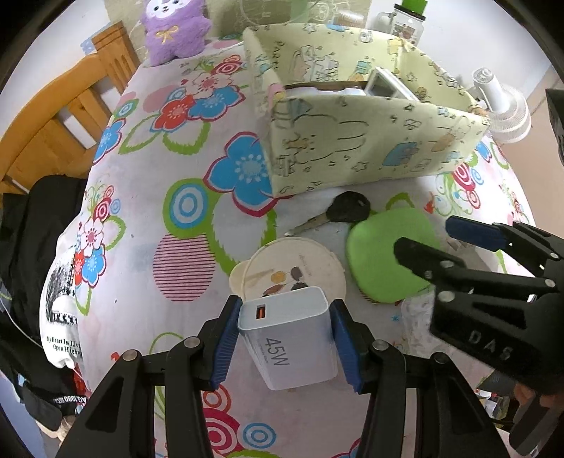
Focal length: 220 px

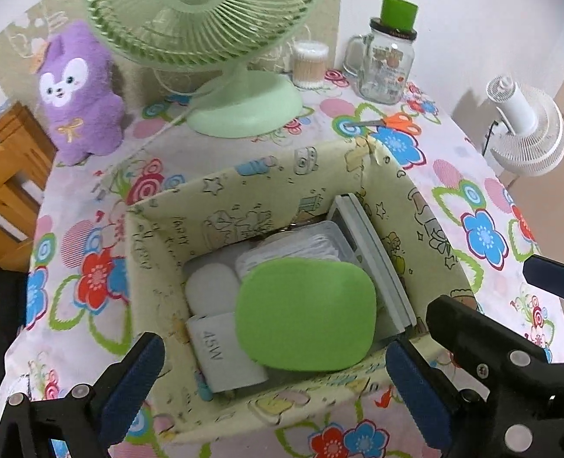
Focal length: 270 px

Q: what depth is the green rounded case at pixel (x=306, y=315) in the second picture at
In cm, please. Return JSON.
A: {"estimate_cm": 16}
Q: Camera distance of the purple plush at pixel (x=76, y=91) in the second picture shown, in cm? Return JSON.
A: {"estimate_cm": 25}
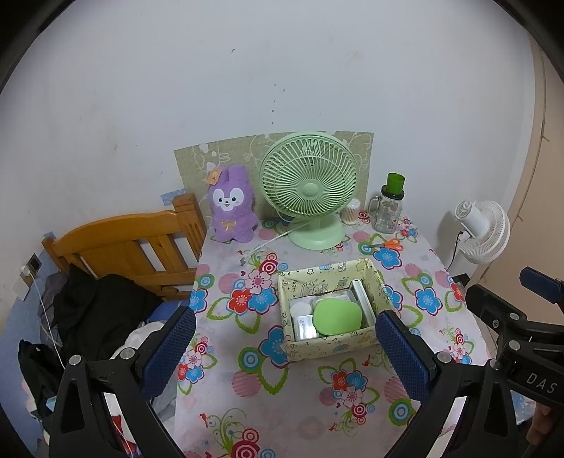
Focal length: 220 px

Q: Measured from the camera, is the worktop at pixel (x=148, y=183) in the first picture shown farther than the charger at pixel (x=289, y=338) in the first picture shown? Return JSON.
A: {"estimate": true}
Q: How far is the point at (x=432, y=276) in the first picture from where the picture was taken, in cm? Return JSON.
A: {"estimate_cm": 9}
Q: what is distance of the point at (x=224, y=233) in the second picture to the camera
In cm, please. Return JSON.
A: {"estimate_cm": 21}
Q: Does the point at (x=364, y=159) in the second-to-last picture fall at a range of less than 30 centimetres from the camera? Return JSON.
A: {"estimate": true}
